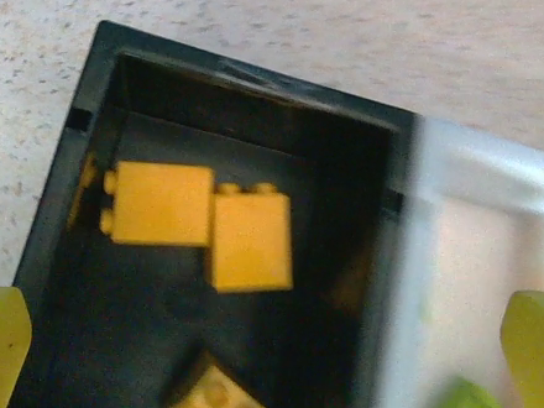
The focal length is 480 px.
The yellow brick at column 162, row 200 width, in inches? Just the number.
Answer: 1.5
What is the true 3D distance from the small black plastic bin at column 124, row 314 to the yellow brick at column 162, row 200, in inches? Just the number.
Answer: 2.4
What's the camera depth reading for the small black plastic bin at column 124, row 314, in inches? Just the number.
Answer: 8.4
